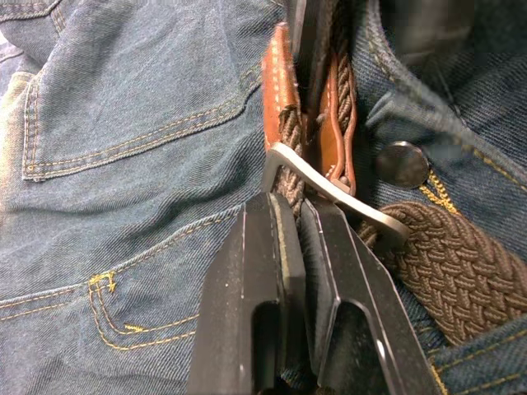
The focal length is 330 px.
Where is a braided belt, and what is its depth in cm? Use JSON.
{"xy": [461, 264], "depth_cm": 7.9}
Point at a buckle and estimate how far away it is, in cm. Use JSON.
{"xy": [329, 185], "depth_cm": 7.9}
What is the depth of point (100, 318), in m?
0.145
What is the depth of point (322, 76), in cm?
9.3
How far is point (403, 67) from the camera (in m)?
0.087
